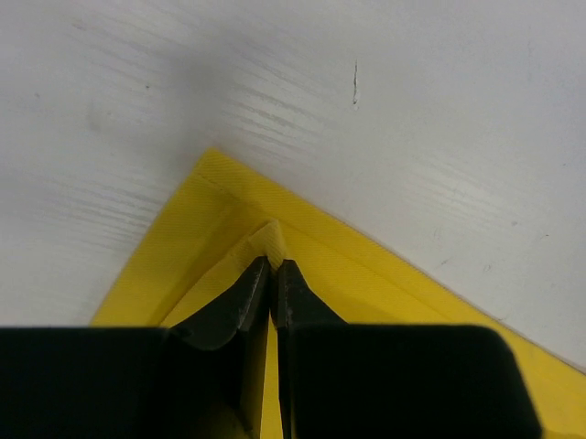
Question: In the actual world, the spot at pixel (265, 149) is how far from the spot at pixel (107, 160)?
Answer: 6.6 cm

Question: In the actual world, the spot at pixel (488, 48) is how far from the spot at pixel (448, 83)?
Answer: 2.5 cm

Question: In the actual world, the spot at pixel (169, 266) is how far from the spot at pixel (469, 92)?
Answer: 16.3 cm

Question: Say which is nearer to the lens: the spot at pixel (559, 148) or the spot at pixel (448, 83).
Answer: the spot at pixel (448, 83)

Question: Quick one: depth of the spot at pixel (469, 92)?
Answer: 17.0 cm

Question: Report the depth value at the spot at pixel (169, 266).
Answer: 16.3 cm

